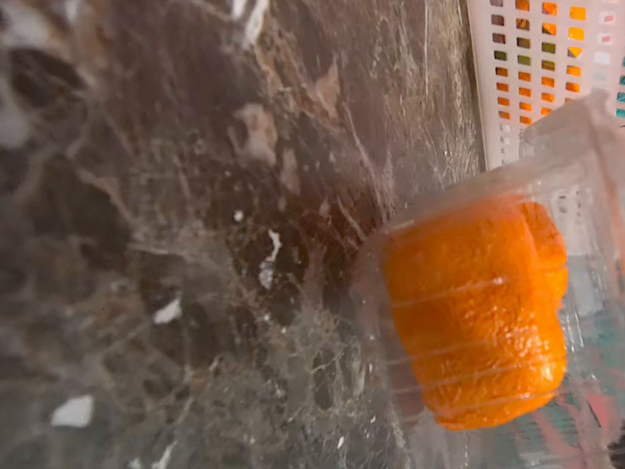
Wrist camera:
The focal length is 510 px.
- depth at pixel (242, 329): 11.4 centimeters.
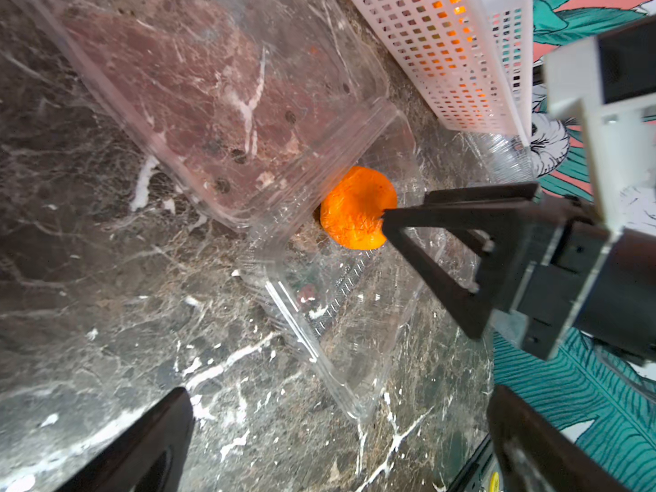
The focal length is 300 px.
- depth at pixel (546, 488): 8.0 centimeters.
